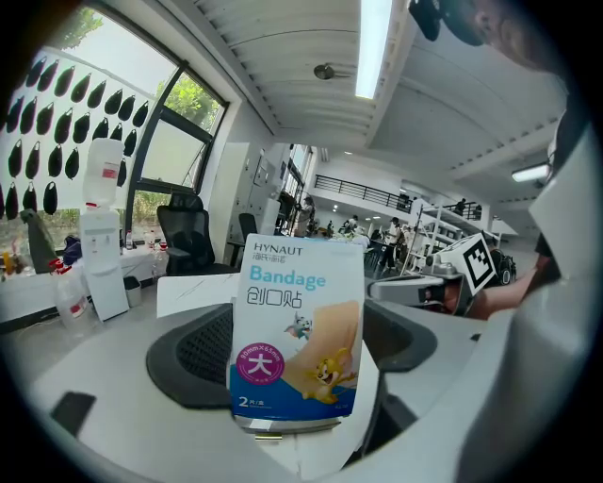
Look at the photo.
Looking at this photo, is point x=220, y=256 farther from the camera than point x=342, y=172? Reply YES or NO.
=> NO
Looking at this photo, is point x=179, y=204 farther from the camera than point x=224, y=286? Reply YES or NO.
=> YES
Looking at this photo, is point x=210, y=215 farther from the camera than point x=386, y=144? Reply YES or NO.
=> NO
